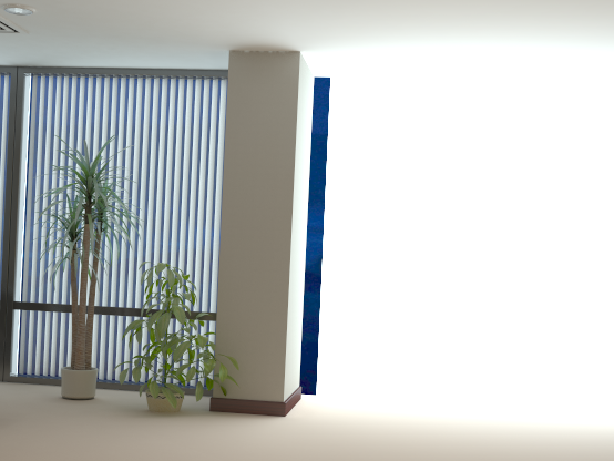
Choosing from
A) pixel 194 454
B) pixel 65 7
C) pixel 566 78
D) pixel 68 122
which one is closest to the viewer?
pixel 194 454

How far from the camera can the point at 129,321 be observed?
9243mm

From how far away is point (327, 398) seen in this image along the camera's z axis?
9.31 m

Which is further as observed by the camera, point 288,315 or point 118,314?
point 118,314

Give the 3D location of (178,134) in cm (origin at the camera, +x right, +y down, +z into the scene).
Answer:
(-122, -91, 926)

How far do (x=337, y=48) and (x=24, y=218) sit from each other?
142 inches

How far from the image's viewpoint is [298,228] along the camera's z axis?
8602 millimetres

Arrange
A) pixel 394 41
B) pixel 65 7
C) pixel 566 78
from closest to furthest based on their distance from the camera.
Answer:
pixel 65 7, pixel 394 41, pixel 566 78

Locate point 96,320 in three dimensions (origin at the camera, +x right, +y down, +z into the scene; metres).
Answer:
(-2.01, 0.87, 9.27)

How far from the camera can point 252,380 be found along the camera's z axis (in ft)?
26.7

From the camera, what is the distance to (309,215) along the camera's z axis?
116ft

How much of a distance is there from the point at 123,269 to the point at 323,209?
85.9ft

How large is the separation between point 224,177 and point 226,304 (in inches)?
41.9

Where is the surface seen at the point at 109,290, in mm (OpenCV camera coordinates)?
(-1907, 583, 9328)

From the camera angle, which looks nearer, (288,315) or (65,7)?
(65,7)

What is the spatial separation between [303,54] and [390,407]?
10.7 feet

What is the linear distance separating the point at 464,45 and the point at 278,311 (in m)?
2.61

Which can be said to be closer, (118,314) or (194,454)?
(194,454)

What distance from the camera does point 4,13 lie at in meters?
7.29

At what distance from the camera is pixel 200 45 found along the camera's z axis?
8130mm

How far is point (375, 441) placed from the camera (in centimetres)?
715

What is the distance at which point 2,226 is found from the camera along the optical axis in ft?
31.1

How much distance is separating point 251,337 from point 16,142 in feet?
10.3
